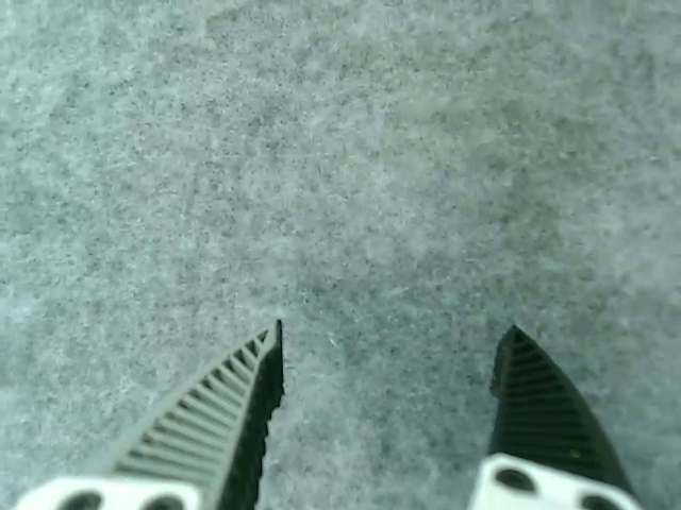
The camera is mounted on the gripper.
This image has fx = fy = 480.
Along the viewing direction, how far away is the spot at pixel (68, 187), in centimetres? Looks like 14.0 centimetres.
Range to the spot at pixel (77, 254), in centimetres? Roughly 13.8 centimetres from the viewpoint.
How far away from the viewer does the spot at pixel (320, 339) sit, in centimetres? 12.9 centimetres, roughly.
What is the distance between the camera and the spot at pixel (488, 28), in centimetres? The spot at pixel (488, 28) sits about 13.7 centimetres away.
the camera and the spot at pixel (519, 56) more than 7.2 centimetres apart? yes
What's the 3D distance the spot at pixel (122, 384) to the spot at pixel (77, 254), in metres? Looks like 0.039 metres.
